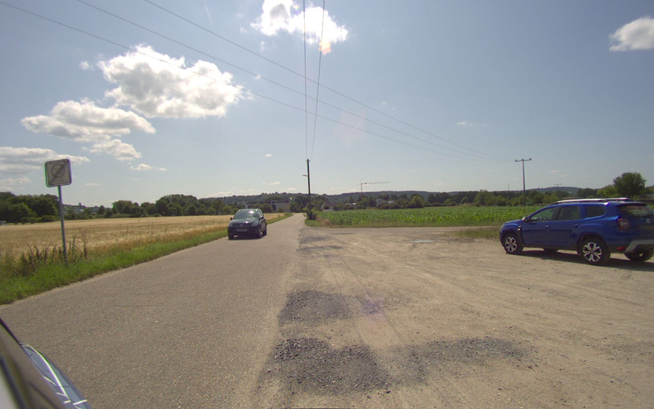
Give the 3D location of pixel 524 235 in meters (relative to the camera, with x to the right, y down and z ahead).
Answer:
(6.42, 0.98, 10.80)

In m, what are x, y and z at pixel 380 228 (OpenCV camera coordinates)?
(4.27, 1.79, 24.88)

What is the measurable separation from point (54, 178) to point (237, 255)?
5474 mm

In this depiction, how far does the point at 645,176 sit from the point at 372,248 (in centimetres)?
8959

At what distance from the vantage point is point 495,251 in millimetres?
11708

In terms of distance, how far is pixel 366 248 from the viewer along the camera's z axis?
13371 mm

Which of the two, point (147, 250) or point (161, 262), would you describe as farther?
point (147, 250)

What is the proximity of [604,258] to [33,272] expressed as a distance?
13.9 meters

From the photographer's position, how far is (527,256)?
1010 cm

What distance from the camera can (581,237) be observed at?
9034 millimetres

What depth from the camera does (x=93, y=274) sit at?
801 centimetres

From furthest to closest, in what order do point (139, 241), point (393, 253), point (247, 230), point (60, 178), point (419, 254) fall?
1. point (247, 230)
2. point (139, 241)
3. point (393, 253)
4. point (419, 254)
5. point (60, 178)

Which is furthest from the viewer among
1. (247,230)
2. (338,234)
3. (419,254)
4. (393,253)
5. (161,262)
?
(338,234)

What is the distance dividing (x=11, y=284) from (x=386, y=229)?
20059 millimetres

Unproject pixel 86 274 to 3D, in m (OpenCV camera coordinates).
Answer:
(-5.44, 1.60, 7.86)

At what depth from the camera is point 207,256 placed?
1156cm

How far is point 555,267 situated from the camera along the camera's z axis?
26.2 ft

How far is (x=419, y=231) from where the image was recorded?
21.0 m

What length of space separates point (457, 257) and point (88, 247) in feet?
37.4

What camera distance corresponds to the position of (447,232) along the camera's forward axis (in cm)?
2012

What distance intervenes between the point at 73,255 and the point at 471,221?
77.3ft

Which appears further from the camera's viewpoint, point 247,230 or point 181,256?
point 247,230
